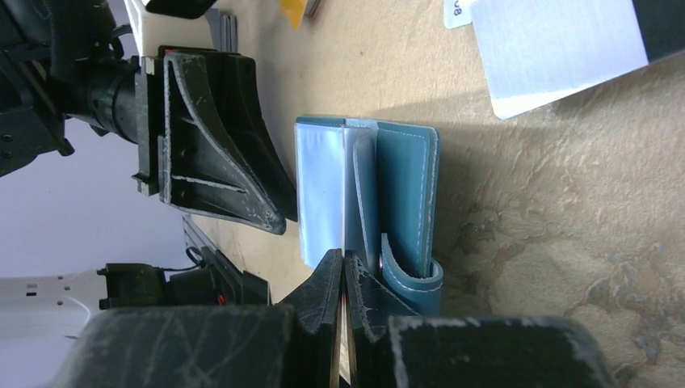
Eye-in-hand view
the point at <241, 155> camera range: 8.9in
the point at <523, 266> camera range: 4.6in
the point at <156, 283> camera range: 17.7in
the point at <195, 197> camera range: 9.7in
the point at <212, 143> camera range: 8.6in
